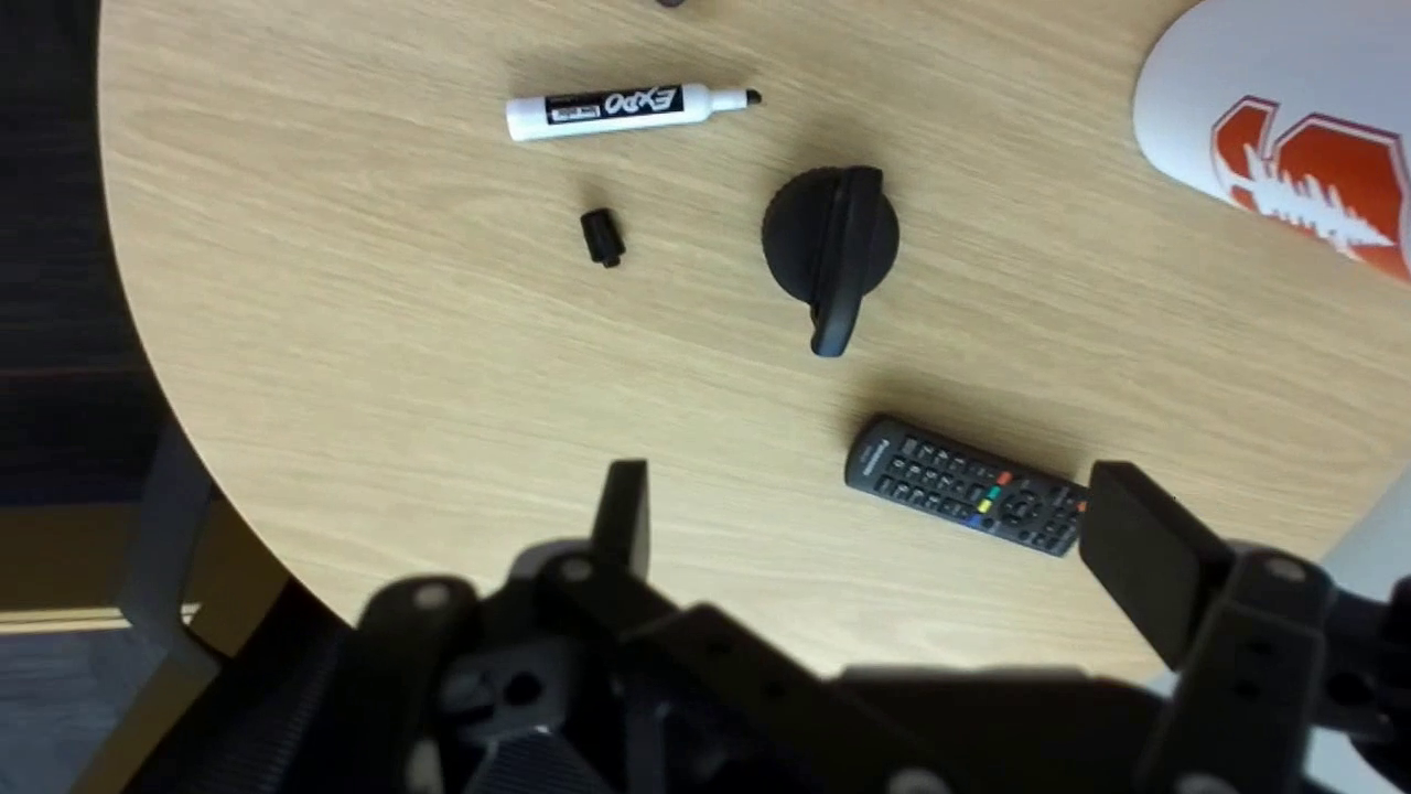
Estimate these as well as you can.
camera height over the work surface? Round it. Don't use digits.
forty-one centimetres
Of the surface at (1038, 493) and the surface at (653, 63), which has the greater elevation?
the surface at (1038, 493)
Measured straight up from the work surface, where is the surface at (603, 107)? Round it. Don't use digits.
two centimetres
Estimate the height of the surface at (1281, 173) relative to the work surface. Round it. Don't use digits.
eleven centimetres
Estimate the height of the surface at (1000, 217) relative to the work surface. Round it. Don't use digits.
zero centimetres
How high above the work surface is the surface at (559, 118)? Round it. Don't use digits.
two centimetres
